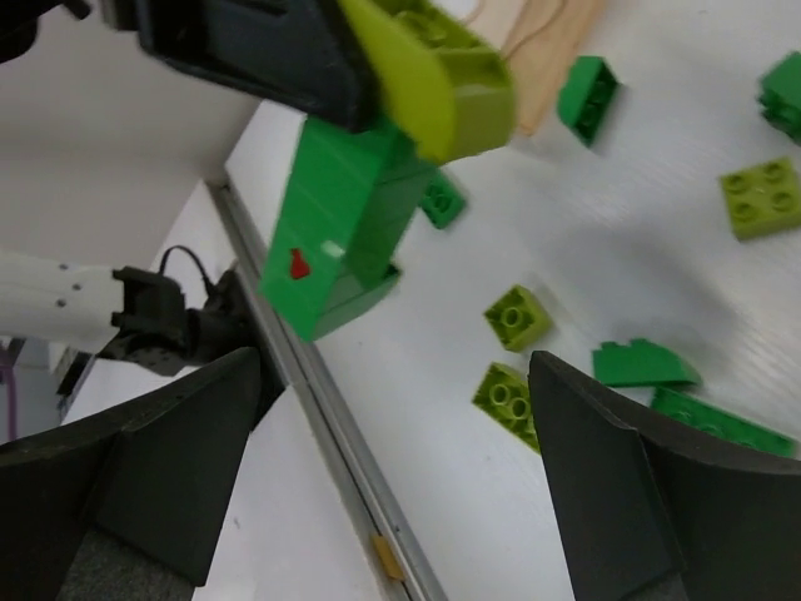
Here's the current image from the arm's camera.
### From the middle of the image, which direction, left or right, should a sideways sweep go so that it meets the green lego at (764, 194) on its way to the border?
right

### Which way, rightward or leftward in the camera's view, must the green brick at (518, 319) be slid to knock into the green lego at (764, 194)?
rightward

